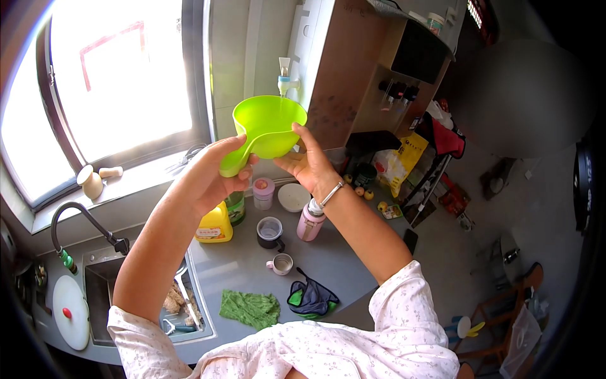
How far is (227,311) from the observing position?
20.21 inches

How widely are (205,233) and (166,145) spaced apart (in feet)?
1.290

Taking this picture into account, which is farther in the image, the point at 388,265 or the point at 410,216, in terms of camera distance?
the point at 410,216

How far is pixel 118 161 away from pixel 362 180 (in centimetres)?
116.9

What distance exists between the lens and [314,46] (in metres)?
0.306

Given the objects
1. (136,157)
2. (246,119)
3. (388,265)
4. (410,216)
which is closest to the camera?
(388,265)

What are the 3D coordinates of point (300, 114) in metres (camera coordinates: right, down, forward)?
(0.014, -0.162, 0.421)

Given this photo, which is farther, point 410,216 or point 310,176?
point 410,216

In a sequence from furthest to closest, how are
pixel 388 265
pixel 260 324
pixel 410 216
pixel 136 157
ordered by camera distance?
pixel 410 216 → pixel 136 157 → pixel 260 324 → pixel 388 265

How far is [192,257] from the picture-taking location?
625 millimetres

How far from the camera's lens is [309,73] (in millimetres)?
351

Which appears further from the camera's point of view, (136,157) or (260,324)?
(136,157)

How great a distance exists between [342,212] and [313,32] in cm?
34.9

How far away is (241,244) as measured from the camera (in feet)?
3.729

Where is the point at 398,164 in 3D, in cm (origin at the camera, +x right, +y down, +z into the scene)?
(49.3, -10.4, 82.6)

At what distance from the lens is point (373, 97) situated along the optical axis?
467 millimetres

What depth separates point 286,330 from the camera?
0.332 meters

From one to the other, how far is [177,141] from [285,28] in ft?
1.850

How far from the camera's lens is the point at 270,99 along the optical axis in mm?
422

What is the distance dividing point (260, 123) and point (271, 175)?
1.451 feet

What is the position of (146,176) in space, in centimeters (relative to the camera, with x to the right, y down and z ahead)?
(-53.8, -3.6, 55.8)

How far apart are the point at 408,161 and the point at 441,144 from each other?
0.199m

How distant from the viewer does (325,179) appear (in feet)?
1.079
